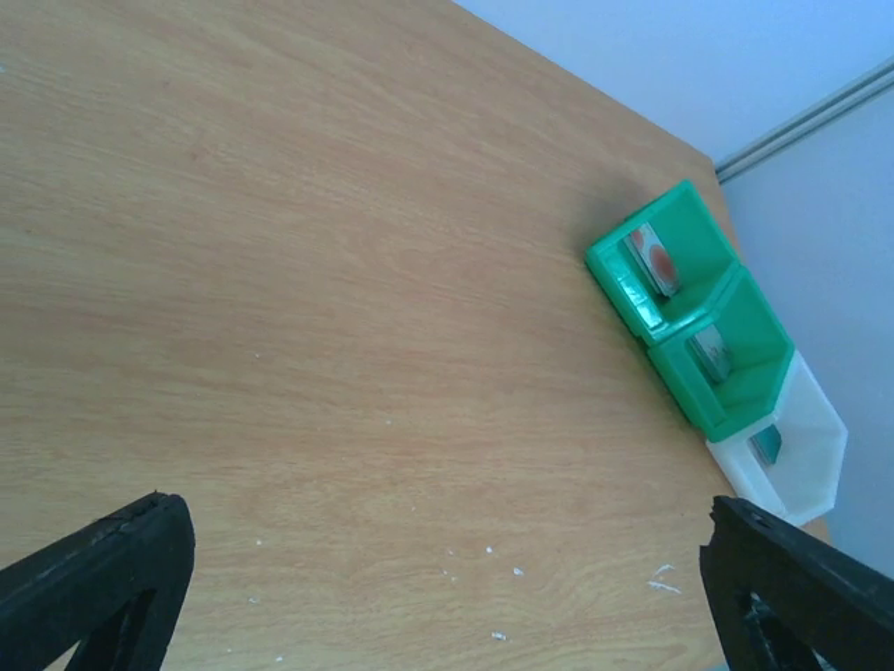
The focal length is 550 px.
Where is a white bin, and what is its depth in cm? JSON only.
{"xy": [796, 488], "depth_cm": 58.7}
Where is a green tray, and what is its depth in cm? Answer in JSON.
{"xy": [703, 255], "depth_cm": 65.3}
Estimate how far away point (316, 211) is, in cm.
40.8
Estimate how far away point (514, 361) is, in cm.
47.2
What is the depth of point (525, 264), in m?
0.528
